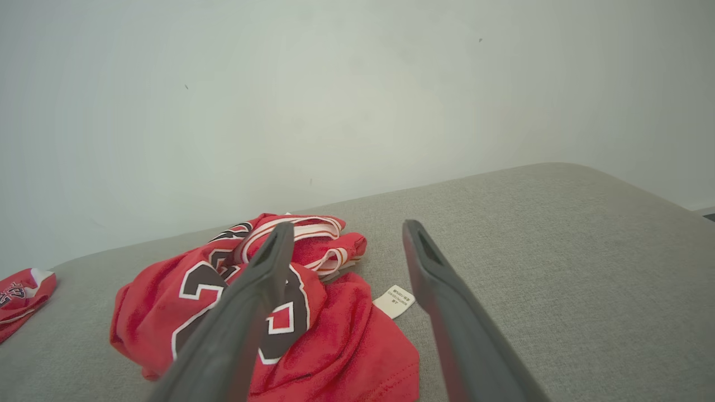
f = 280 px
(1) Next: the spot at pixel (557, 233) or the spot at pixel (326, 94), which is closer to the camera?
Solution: spot at pixel (557, 233)
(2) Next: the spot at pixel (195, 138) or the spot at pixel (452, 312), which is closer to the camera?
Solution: spot at pixel (452, 312)
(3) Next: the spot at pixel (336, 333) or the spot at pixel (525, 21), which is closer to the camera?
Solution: spot at pixel (336, 333)
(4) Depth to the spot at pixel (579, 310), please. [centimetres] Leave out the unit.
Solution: 20.0
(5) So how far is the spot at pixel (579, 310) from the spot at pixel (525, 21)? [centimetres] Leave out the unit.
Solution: 53.4
